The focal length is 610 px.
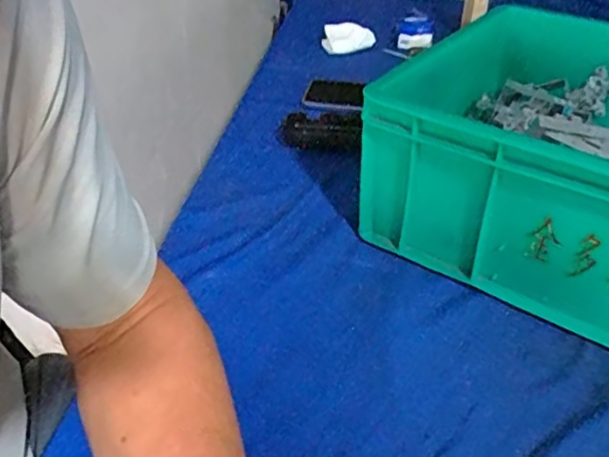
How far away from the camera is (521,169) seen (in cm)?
42.3

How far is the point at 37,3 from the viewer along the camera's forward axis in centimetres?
22.7

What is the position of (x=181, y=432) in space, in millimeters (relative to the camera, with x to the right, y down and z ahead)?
(-66, 110, 327)

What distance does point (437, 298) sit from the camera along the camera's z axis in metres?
0.509

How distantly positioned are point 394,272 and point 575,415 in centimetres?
18.1

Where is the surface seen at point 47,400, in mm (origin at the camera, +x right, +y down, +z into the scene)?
(-208, 139, 494)

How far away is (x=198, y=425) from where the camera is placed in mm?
333

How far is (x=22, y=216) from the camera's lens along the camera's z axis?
271 millimetres

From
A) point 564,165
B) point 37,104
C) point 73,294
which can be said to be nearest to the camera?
point 37,104

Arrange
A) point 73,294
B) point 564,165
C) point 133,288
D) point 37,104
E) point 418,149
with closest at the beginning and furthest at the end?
point 37,104 < point 73,294 < point 133,288 < point 564,165 < point 418,149

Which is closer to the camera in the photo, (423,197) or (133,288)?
(133,288)

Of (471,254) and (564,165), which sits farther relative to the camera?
(471,254)

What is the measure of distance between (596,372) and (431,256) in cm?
15.2

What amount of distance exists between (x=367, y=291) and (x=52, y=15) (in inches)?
14.05

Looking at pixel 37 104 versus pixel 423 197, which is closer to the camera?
pixel 37 104

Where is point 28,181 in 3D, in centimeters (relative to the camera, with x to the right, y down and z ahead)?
(-12.0, -2.0, 26.5)

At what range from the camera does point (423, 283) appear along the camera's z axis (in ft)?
1.704

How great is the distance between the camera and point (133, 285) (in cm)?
35.2

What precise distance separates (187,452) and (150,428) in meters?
0.028

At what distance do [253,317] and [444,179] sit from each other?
0.686ft

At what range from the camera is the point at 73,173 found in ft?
0.927

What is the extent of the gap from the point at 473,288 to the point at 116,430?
300 millimetres

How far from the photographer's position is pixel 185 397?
0.342m
